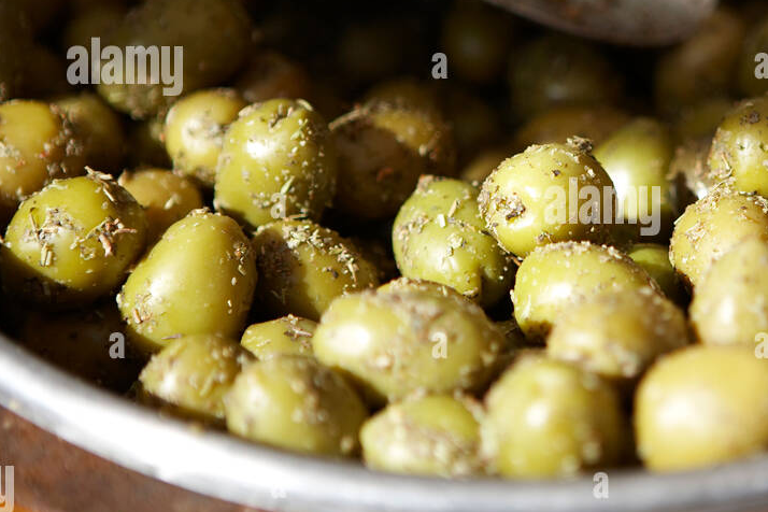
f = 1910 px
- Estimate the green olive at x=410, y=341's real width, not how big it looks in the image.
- Around 1.5 centimetres
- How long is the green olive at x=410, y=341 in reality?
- Around 2.6 centimetres
